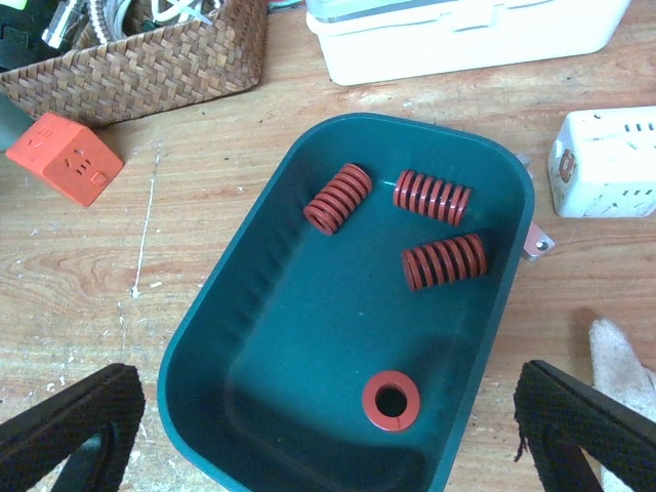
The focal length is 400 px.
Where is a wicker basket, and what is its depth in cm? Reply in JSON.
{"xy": [178, 66], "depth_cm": 37.7}
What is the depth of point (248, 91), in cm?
42.3
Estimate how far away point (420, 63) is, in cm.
36.4
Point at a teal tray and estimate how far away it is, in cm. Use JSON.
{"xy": [301, 313], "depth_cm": 29.1}
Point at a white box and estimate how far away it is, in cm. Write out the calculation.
Location: (458, 35)
Opposite edges: (322, 49), (617, 24)
Apparent size = √((617 - 322)² + (49 - 24)²) = 296 px
Real size ≈ 24.6 cm
Depth = focal length × real size / apparent size = 400 × 24.6 / 296 = 33.2 cm
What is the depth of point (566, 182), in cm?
26.7
